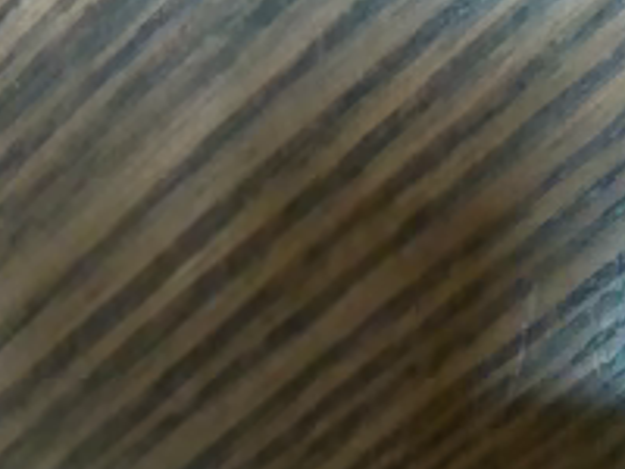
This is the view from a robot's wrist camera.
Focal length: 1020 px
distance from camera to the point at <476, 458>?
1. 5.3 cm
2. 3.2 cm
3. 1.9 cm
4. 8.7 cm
4. 8.7 cm
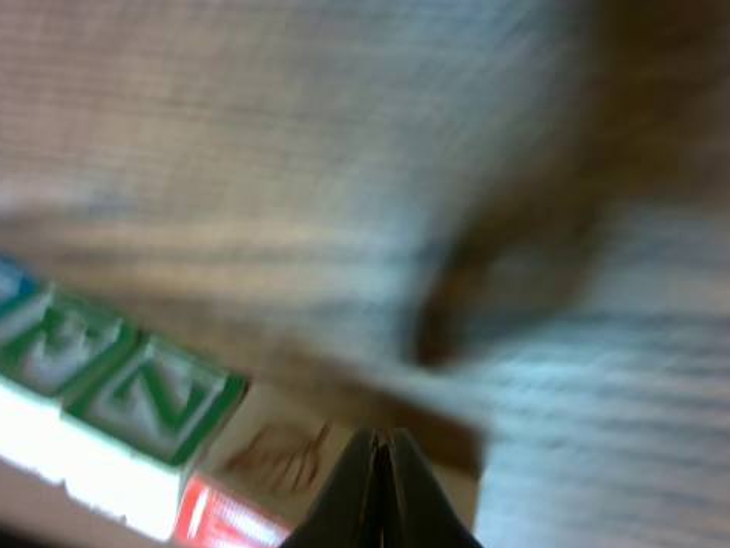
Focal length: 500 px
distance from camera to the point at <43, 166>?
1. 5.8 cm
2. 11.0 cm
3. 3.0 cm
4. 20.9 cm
2. 11.0 cm
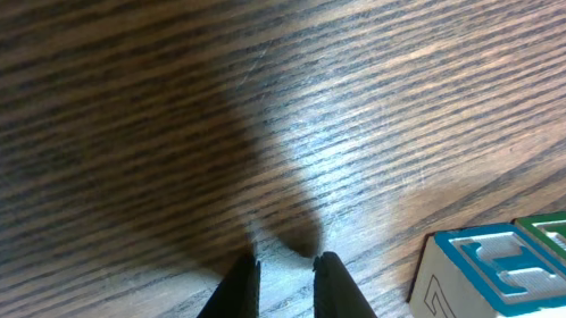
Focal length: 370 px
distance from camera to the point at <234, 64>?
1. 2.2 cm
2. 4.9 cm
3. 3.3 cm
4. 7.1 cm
4. 7.1 cm
